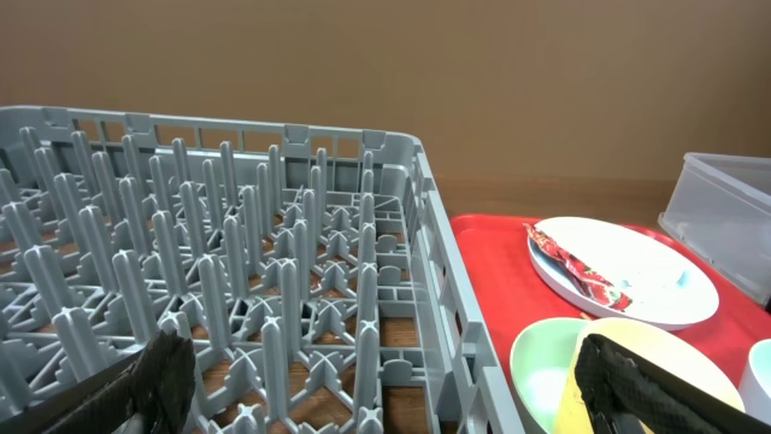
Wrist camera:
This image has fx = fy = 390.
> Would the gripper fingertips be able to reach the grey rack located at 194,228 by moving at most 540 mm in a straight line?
yes
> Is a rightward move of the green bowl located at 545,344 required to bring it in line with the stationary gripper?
no
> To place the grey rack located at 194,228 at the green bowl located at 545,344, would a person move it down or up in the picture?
down
